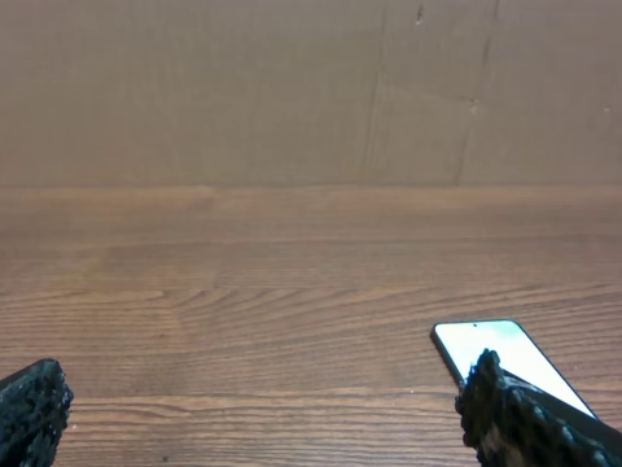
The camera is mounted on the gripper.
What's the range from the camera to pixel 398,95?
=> 586 mm
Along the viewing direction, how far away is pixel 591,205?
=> 614 mm
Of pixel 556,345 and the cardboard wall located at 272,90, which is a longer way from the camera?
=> The cardboard wall located at 272,90
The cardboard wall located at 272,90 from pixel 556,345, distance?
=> 427 mm
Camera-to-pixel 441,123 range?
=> 613 mm
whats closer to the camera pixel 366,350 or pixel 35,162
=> Pixel 366,350
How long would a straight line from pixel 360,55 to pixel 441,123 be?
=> 153 mm
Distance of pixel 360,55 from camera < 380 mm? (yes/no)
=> No
